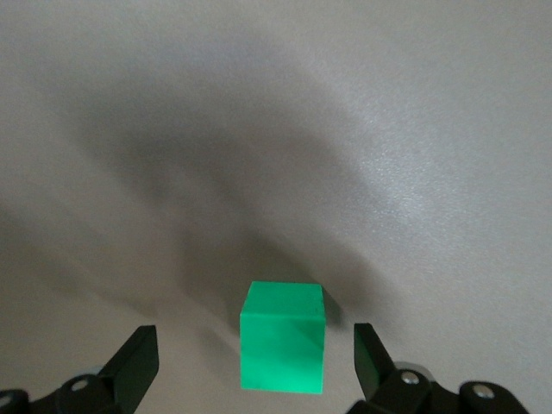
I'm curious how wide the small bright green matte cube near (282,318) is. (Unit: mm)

It's about 32 mm across.

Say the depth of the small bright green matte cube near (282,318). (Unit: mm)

The camera is 126 mm from the small bright green matte cube near (282,318).

